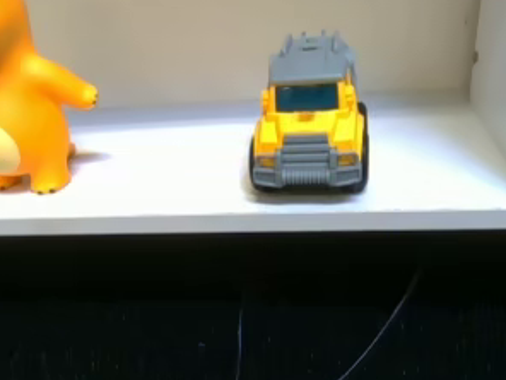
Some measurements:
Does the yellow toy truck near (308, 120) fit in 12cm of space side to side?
yes

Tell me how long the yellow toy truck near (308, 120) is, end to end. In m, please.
0.081

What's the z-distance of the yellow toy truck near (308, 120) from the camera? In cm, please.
28.7

